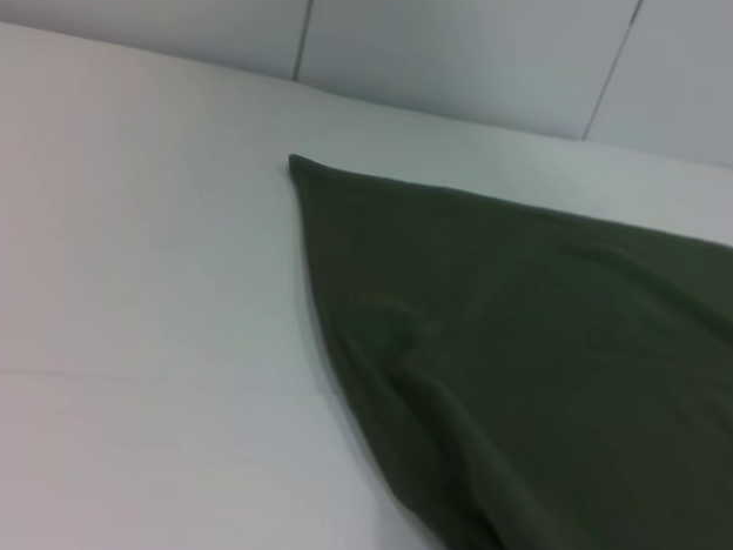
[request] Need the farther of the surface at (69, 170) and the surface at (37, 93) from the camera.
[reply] The surface at (37, 93)
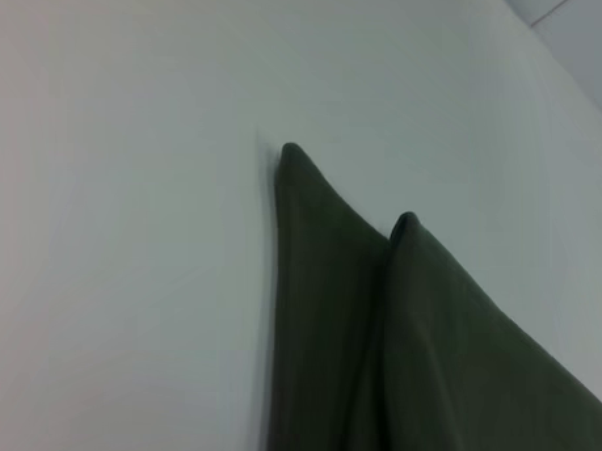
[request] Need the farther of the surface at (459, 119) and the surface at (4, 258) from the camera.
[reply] The surface at (459, 119)
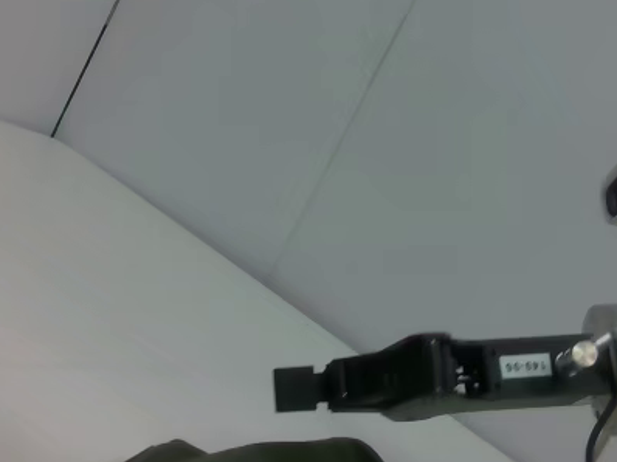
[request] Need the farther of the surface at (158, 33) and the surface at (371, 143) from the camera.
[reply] The surface at (158, 33)
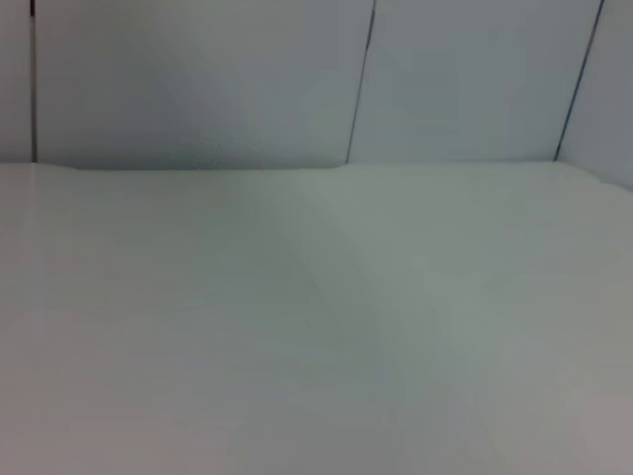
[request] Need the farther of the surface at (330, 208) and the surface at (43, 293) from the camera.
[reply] The surface at (330, 208)
